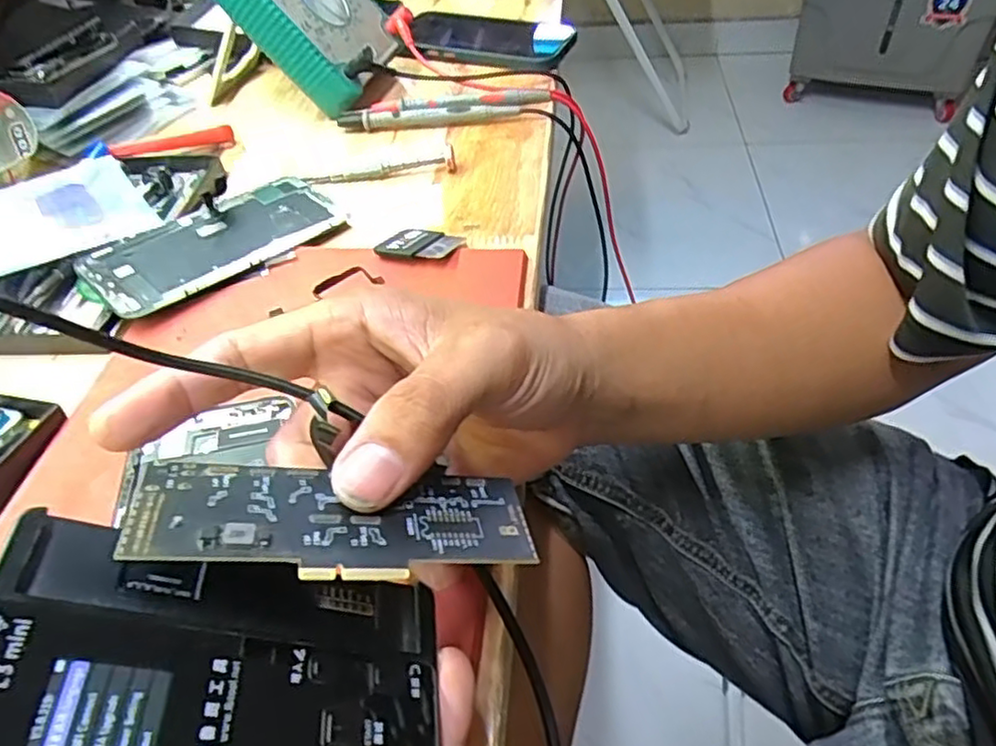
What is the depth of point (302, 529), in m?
0.174
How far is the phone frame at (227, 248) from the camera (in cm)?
38.0
